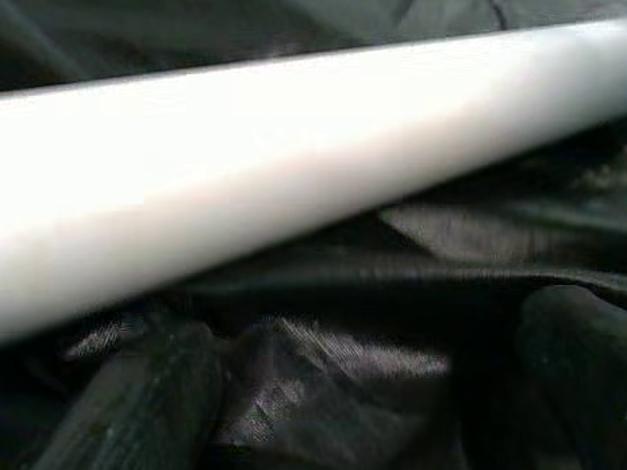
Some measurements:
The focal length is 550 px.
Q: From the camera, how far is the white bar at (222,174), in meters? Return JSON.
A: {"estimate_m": 0.093}
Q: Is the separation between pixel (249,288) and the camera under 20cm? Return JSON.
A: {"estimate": true}
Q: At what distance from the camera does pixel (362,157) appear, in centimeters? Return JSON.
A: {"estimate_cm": 10.5}
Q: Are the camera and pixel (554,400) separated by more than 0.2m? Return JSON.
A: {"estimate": false}
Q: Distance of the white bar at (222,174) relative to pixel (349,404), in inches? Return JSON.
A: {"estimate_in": 1.9}
